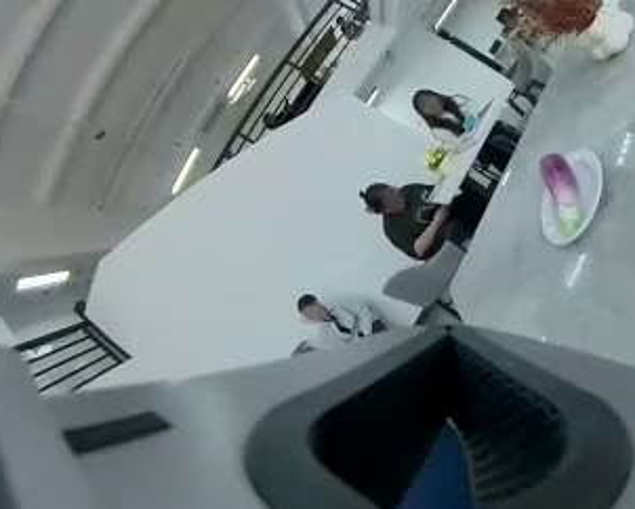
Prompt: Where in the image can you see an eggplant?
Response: column 564, row 190

